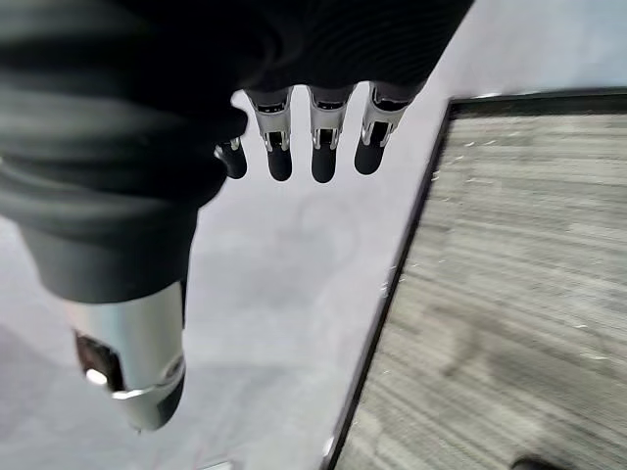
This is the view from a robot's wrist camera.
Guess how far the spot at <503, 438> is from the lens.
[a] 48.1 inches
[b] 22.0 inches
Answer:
b
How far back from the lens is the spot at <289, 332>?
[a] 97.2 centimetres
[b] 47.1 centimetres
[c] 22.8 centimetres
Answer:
b
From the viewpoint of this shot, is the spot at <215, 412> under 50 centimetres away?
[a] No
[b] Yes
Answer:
b
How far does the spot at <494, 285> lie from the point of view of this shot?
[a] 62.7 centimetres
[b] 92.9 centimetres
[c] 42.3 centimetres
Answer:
a
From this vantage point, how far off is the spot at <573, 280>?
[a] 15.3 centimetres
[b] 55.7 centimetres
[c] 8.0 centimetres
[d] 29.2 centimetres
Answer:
b
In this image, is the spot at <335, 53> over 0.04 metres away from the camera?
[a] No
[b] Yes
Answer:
b
